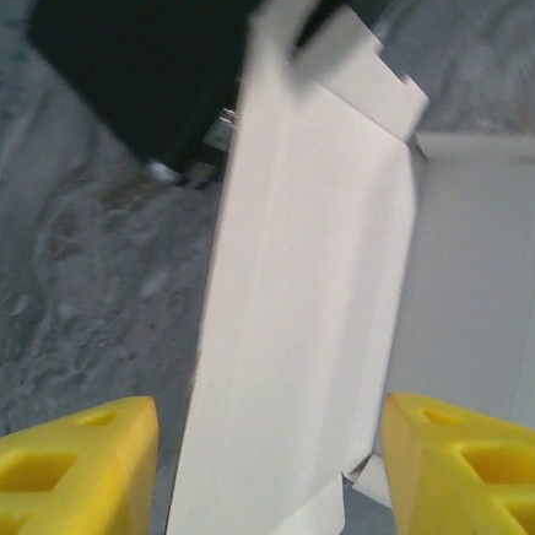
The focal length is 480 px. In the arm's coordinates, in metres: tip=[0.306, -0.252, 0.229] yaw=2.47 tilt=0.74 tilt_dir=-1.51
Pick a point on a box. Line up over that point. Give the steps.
Box: pixel (512, 319)
Spot straight below the gripper: (460, 329)
Error right in the picture ~ 0.026 m
Error up in the picture ~ 0.006 m
Picture right, in the arm's axes = (cos(yaw), sin(yaw)) = (cos(2.47), sin(2.47)) = (-0.783, 0.622)
Picture up, in the arm's axes = (-sin(yaw), cos(yaw)) = (-0.622, -0.783)
Move = error right * picture right + error up * picture up = 0.026 * (-0.783, 0.622) + 0.006 * (-0.622, -0.783) = (-0.024, 0.011) m
New position = tip + move = (0.306, -0.252) + (-0.024, 0.011) = (0.282, -0.241) m
Length of the move = sqrt((-0.024)**2 + 0.011**2) = 0.026 m
Lined up before the move (within 0.02 m)? 0.026 >= 0.02, so no
